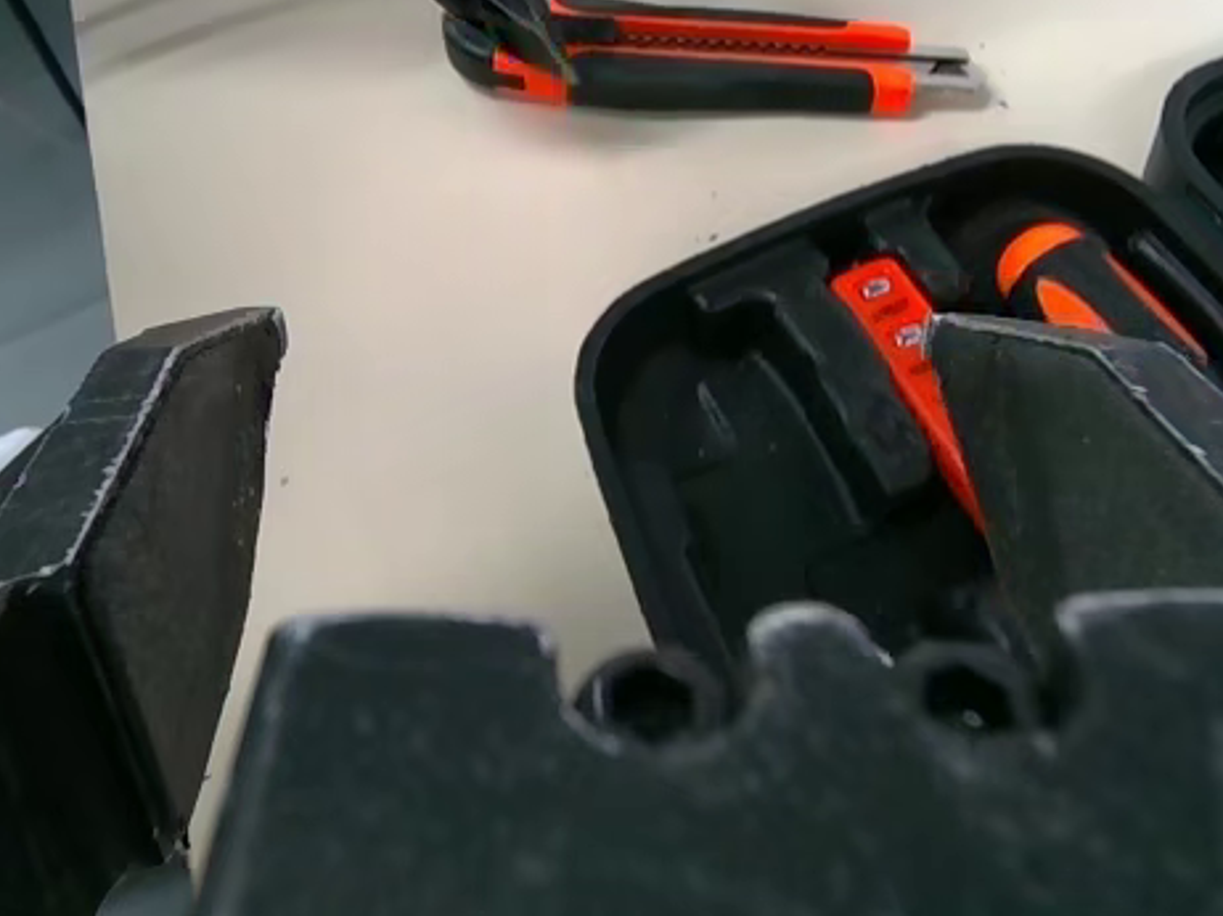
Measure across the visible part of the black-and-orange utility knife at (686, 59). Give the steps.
Physical span: about 15.1 cm
Endpoints: (447, 41), (982, 83)
Span in pixels = sqrt((982 - 447)^2 + (83 - 41)^2) = 537 px
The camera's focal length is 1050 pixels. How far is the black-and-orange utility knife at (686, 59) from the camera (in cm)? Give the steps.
Distance = focal length * physical span / span in pixels = 1050 * 15.1 / 537 = 29.5 cm
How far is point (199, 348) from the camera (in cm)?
8.0
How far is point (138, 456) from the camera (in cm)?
6.5
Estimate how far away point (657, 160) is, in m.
0.29
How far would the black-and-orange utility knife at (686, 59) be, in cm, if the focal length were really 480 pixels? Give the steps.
Distance = focal length * physical span / span in pixels = 480 * 15.1 / 537 = 13.5 cm
